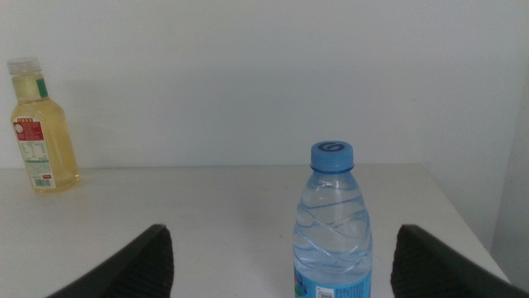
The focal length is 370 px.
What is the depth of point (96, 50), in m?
0.617
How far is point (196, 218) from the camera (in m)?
0.517
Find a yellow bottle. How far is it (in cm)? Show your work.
Location: (41, 127)
Opposite edges: (19, 59), (60, 191)
Apparent span = √((60 - 19)² + (191 - 59)²) = 138 px
True span ≈ 20.7 cm
Depth = focal length · true span / apparent span = 370 · 20.7 / 138 = 55.5 cm
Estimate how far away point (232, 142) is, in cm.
66.1
